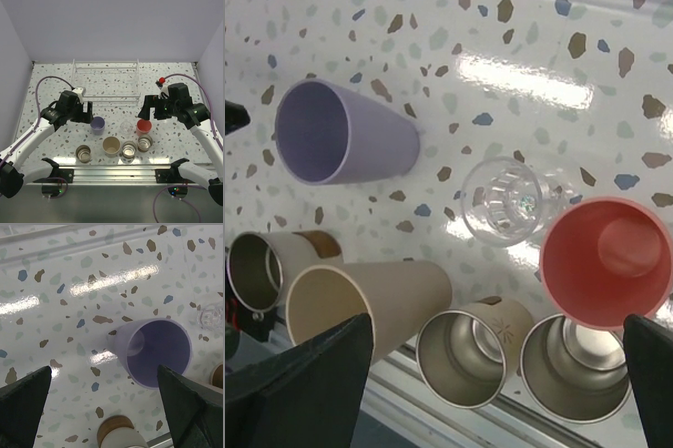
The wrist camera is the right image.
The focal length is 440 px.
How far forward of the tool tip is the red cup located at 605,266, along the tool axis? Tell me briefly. The approach-axis offset between the TCP and the red cup located at 605,266 is 0.146 m.
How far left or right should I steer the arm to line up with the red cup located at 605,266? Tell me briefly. Taken left-right from the claw, the red cup located at 605,266 is located 0.085 m right.
